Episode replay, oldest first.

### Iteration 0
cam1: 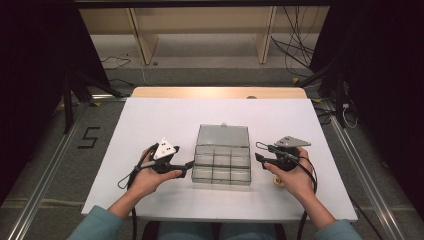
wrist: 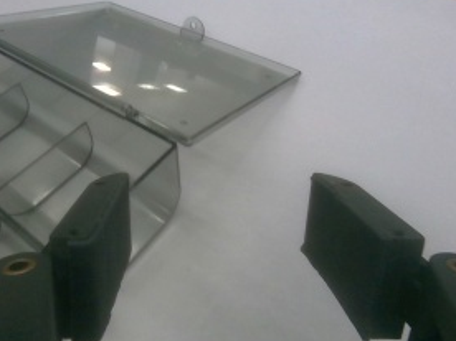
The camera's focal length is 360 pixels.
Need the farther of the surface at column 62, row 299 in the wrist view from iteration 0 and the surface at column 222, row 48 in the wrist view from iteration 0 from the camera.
The surface at column 222, row 48 in the wrist view from iteration 0

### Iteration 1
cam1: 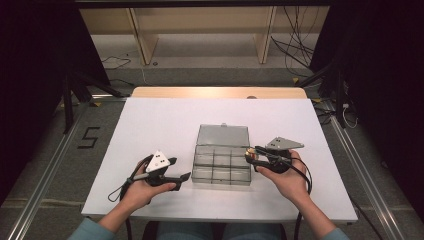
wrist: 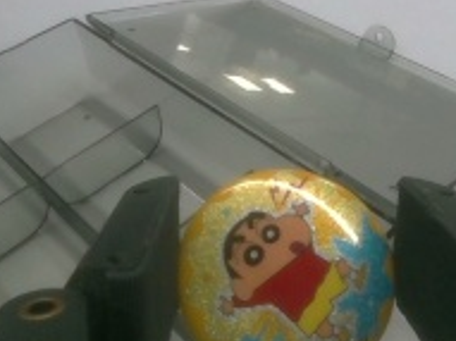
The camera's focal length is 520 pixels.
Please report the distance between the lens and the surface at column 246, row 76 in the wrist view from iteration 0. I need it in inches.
9.8 inches
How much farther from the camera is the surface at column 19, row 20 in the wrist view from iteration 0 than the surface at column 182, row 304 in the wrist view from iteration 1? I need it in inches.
7.9 inches

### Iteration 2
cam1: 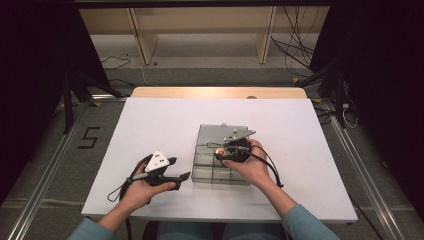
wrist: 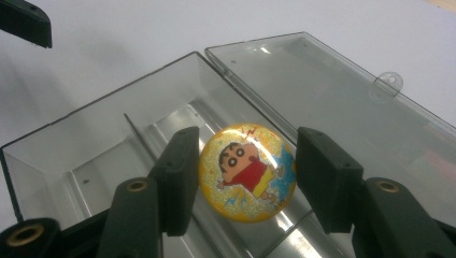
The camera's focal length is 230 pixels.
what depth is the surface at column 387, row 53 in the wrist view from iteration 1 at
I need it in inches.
11.2 inches
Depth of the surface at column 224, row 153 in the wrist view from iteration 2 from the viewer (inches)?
3.4 inches
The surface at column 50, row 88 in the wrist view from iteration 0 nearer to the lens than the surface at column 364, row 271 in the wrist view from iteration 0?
No
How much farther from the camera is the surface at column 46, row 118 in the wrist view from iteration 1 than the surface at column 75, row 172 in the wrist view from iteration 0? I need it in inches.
3.0 inches
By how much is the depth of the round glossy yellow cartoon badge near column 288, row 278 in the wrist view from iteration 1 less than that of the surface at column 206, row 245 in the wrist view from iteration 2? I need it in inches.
1.9 inches
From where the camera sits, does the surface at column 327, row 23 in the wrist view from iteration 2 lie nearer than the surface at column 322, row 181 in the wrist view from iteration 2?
No
